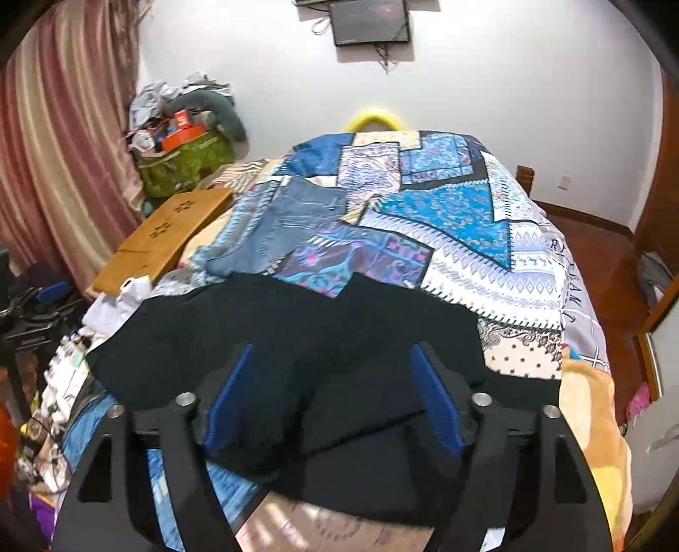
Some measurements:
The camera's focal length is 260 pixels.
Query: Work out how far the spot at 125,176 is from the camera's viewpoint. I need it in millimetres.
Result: 1272 millimetres.
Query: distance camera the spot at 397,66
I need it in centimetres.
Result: 100.9 centimetres.
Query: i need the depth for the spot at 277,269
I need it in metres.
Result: 0.379 metres.
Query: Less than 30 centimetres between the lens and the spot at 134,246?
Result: Nope.
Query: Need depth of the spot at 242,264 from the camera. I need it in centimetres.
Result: 49.1 centimetres.
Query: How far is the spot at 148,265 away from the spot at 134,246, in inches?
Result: 6.9 inches.
